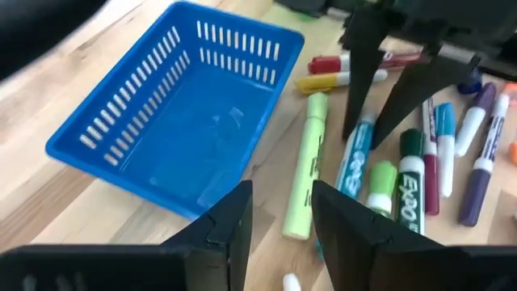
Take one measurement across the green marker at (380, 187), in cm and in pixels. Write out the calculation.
True span ≈ 1.5 cm
Opposite edges: (370, 186), (392, 189)
Span in pixels = sqrt((392 - 370)^2 + (189 - 186)^2) = 22 px
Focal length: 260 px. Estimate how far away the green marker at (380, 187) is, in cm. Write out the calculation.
Distance from the camera = focal length * true span / span in pixels = 260 * 1.5 / 22 = 17.7 cm
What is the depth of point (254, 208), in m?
0.192
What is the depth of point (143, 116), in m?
0.213
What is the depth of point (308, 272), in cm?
17.2
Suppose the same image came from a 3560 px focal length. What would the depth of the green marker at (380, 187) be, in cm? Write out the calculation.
Distance from the camera = focal length * true span / span in pixels = 3560 * 1.5 / 22 = 242.7 cm
